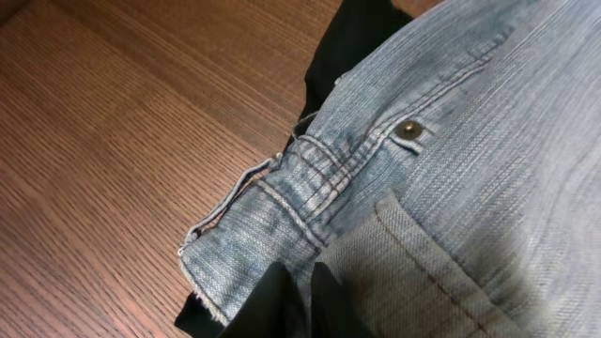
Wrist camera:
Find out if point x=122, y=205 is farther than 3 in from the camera Yes.
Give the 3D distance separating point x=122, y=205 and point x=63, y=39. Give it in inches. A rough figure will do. 4
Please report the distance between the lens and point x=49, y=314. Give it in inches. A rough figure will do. 6
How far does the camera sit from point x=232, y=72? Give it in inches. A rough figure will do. 7
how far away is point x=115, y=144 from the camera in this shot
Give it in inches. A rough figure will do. 7
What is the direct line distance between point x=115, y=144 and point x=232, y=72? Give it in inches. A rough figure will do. 3
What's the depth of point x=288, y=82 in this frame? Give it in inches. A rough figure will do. 7
